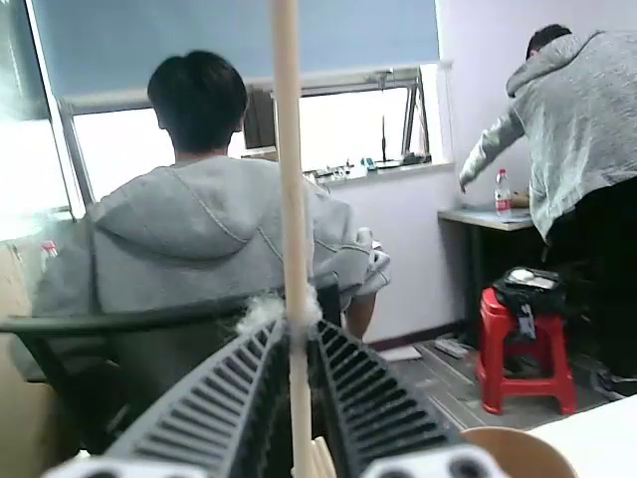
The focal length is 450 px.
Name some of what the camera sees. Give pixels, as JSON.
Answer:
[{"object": "upright chopstick", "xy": [287, 149]}]

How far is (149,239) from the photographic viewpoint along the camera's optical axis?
0.72 m

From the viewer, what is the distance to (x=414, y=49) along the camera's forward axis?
2130 mm

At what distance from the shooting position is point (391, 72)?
86.47 inches

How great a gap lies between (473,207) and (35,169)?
1.89m

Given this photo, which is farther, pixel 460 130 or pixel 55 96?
pixel 460 130

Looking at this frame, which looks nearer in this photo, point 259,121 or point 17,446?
point 17,446

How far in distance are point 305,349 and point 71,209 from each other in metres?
1.98

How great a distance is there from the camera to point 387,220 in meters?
2.24

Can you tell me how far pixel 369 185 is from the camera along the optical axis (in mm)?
2204

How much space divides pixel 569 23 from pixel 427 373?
1902 millimetres

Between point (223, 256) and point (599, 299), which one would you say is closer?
point (223, 256)

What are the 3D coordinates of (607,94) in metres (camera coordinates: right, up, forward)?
(0.837, 0.422, 1.306)

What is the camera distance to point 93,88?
1.78 m

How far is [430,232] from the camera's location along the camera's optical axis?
2.29 metres

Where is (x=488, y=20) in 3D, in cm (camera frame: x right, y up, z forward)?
(82.8, 107.4, 221.3)

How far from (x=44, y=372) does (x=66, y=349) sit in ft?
0.22

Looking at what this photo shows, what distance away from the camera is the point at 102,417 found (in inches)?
27.98
